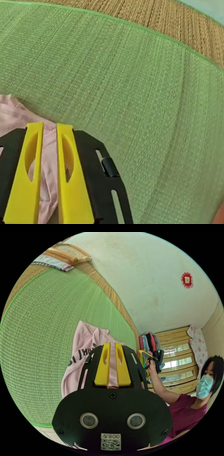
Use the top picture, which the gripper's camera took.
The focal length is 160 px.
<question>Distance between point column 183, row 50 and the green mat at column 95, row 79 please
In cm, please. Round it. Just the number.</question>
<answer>35</answer>
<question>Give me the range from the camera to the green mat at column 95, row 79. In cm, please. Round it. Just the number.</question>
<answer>45</answer>
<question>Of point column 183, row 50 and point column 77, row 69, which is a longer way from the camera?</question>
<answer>point column 183, row 50</answer>
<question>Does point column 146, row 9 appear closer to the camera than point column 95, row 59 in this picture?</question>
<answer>no</answer>
